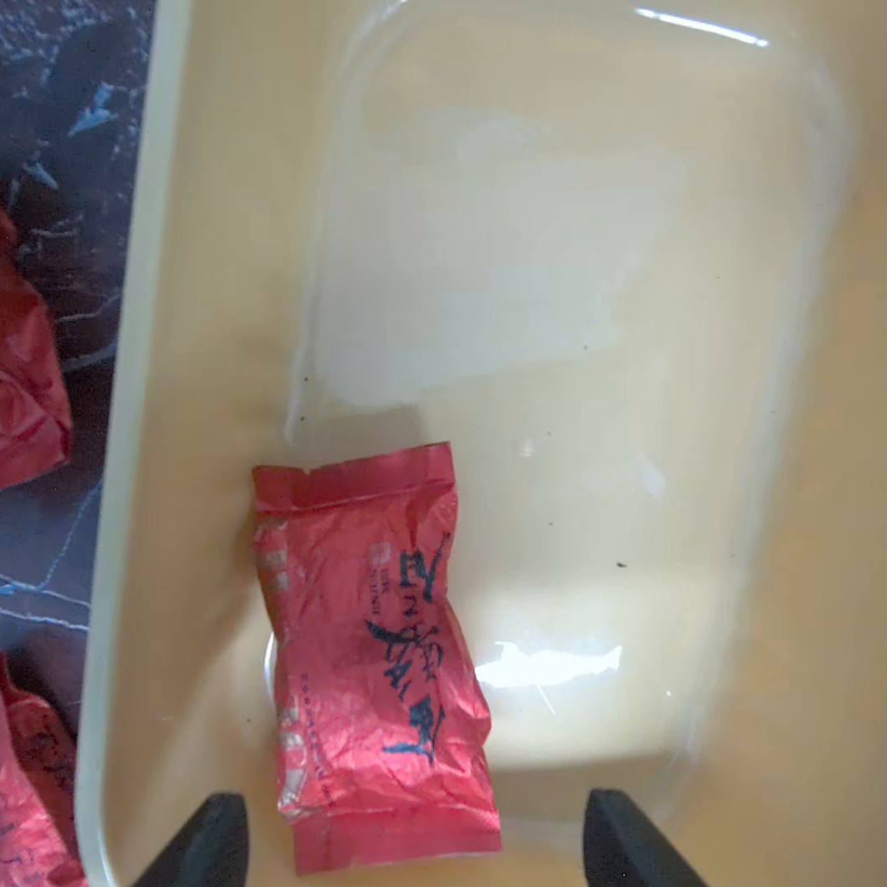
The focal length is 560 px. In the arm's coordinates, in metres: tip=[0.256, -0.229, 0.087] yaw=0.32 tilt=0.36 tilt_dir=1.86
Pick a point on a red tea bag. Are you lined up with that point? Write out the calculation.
Red tea bag: at (385, 789)
Going straight down, the gripper lands at: (413, 704)
Error right in the picture ≈ -0.008 m
Error up in the picture ≈ -0.020 m
Picture right, in the arm's axes = (cos(yaw), sin(yaw)) = (cos(0.32), sin(0.32)) = (0.949, 0.315)
Picture up, in the arm's axes = (-sin(yaw), cos(yaw)) = (-0.315, 0.949)
Move = error right · picture right + error up · picture up = -0.008 · (0.949, 0.315) + (-0.020) · (-0.315, 0.949) = (-0.001, -0.022) m
Target = tip + move = (0.256, -0.229) + (-0.001, -0.022) = (0.255, -0.251) m
Distance to move = √((-0.001)² + (-0.022)²) = 0.022 m
Lined up (within 0.02 m)? 0.022 ≥ 0.02, so no
